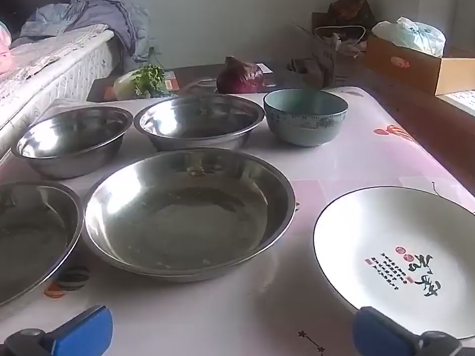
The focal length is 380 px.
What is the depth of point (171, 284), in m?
0.304
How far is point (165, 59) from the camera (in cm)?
192.3
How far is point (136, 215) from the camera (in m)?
0.376
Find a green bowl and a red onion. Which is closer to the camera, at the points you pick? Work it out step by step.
Green bowl: pixel (303, 117), depth ≈ 44.5 cm
Red onion: pixel (238, 76), depth ≈ 74.8 cm
Comparison: 44.5 < 74.8
Closer to the camera: green bowl
